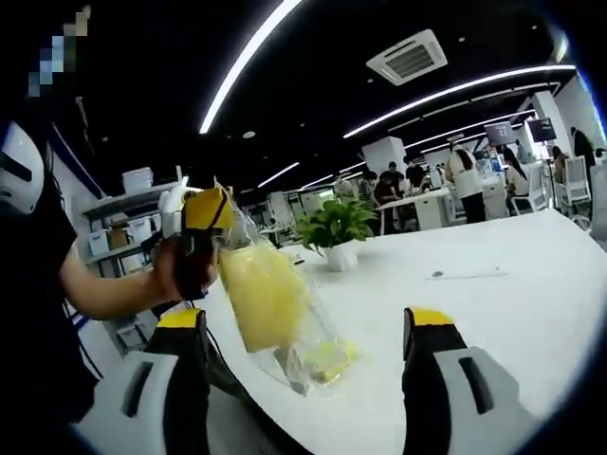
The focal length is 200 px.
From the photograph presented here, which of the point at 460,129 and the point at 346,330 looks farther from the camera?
the point at 460,129

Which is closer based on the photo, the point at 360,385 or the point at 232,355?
the point at 360,385

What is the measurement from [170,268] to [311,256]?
114.2cm

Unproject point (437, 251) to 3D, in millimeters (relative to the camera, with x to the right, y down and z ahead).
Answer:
(549, 114, 691)

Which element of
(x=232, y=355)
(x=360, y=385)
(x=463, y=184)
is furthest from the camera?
(x=463, y=184)

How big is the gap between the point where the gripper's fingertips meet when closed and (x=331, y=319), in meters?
0.441

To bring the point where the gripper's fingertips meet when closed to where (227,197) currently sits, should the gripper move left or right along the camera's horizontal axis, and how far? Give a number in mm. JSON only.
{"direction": "left", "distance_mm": 71}

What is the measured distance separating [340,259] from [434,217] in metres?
2.652

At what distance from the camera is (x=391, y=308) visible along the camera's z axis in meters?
0.462

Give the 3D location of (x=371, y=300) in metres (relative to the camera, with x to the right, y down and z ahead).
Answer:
(0.197, 0.228, 0.540)

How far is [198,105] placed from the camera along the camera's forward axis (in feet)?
6.684

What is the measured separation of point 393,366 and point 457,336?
307mm

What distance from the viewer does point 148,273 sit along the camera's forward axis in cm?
22.1

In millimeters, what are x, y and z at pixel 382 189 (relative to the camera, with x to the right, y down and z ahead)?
(1596, -718, 3854)

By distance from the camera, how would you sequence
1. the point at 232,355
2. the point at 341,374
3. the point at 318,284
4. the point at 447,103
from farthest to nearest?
the point at 447,103
the point at 318,284
the point at 232,355
the point at 341,374

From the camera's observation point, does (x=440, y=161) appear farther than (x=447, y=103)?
Yes

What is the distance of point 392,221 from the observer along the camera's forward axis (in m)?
3.861

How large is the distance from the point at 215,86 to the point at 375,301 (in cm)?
261.3

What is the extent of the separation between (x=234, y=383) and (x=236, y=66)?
228.5 centimetres

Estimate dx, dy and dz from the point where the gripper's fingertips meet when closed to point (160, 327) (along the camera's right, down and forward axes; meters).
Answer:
(-0.083, -0.004, -0.057)

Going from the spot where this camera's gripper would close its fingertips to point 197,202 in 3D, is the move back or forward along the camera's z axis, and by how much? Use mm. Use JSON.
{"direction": "forward", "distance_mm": 19}

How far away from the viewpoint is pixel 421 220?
2875 mm

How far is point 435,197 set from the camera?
8.594 ft

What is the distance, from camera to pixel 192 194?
9.41 inches

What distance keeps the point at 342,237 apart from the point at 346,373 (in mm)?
599

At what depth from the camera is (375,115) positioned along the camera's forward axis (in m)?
3.587

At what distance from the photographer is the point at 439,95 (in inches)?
97.69
